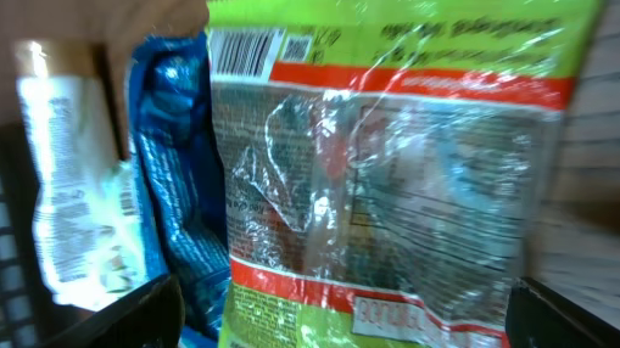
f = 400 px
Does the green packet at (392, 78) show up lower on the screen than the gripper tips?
No.

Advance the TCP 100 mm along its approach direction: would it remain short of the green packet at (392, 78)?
No.

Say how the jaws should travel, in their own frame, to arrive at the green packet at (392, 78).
1.6 cm right, then 4.0 cm up, then 5.2 cm forward.

